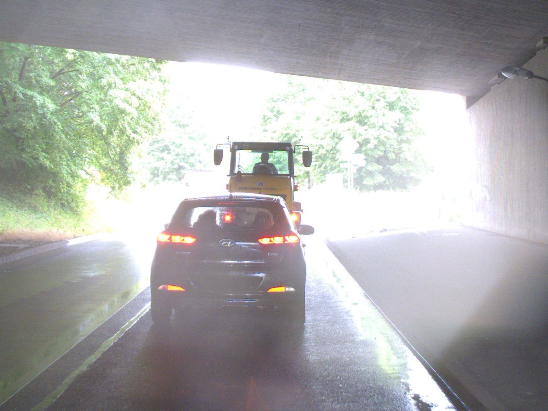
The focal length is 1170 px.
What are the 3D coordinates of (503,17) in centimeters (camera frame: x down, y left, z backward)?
(-403, -496, -2536)

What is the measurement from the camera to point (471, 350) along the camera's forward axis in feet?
34.1

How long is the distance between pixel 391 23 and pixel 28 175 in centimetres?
1800

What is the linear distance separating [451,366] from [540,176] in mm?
19855

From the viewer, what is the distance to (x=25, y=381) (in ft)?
30.8

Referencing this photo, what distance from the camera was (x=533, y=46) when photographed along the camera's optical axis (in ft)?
94.1

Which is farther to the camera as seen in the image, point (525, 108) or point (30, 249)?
point (525, 108)

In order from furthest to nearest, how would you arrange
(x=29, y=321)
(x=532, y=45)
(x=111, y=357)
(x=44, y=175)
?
(x=44, y=175) > (x=532, y=45) > (x=29, y=321) > (x=111, y=357)

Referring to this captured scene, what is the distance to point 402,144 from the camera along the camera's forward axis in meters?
72.1

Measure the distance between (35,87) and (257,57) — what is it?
8.88 metres

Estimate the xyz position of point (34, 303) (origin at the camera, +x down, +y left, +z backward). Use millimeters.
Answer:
(1282, 3153, -15440)

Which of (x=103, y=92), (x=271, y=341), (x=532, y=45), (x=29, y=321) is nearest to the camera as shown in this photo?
(x=271, y=341)

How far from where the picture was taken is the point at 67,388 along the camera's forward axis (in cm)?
901

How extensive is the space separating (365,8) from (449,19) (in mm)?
2136

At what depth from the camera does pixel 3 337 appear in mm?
11804

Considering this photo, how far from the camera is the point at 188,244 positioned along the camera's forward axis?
1230 cm

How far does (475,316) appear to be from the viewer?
12.9m

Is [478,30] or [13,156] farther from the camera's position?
[13,156]

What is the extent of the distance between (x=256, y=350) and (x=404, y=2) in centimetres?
1367

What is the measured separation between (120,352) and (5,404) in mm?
2732

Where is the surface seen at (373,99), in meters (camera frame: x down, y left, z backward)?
(-6.35, -6.02, -71.02)

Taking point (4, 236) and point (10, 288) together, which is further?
point (4, 236)

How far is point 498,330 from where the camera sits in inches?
455
